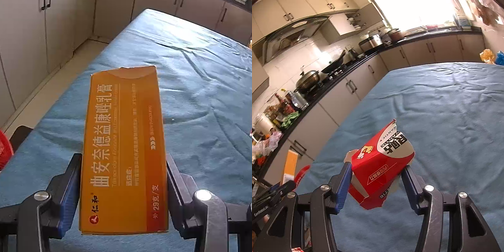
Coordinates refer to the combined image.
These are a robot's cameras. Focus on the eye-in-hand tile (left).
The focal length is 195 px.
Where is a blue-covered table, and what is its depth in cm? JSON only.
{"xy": [212, 94], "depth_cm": 33.2}
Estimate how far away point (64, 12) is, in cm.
118.8
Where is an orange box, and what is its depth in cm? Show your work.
Location: (123, 150)
Opposite edges: (82, 151), (165, 149)
Span in pixels = √((165 - 82)² + (151 - 149)²) = 83 px
Actual span ≈ 4.6 cm
Depth = focal length × actual span / span in pixels = 195 × 4.6 / 83 = 10.8 cm
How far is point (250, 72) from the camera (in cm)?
44.3
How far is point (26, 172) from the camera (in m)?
0.179
